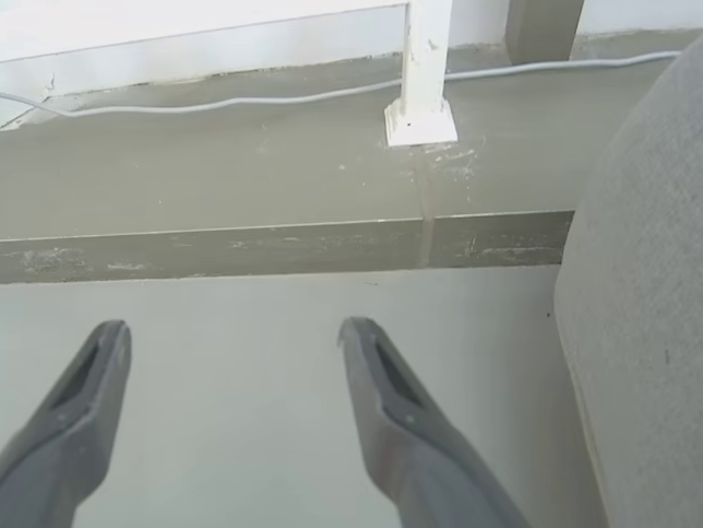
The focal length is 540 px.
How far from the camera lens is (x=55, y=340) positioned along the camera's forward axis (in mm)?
546

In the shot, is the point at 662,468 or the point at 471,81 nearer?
the point at 662,468

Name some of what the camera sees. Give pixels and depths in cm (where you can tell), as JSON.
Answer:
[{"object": "low concrete step", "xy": [130, 197], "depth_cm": 59.9}, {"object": "thin pale cable", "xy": [226, 103]}, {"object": "white railing", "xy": [171, 12], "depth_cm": 51.8}]

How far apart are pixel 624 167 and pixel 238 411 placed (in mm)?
349

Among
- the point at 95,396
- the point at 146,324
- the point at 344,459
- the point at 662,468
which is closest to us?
the point at 95,396

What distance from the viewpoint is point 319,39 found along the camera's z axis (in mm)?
783

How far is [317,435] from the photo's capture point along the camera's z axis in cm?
47.5

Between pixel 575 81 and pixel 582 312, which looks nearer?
pixel 582 312

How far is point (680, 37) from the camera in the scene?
766 millimetres

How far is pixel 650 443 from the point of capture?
0.288 metres

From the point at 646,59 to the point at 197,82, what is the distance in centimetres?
56.6

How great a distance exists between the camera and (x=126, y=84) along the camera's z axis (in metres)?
0.803

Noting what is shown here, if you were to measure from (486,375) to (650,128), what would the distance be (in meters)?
0.258

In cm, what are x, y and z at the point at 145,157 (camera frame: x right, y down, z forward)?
(-25.8, -13.7, 65.0)

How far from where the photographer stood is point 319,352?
0.535 meters

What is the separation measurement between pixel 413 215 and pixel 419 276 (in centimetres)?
7.3

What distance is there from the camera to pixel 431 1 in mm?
541

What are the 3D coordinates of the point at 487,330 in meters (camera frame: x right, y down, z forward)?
(0.125, 0.065, 0.550)
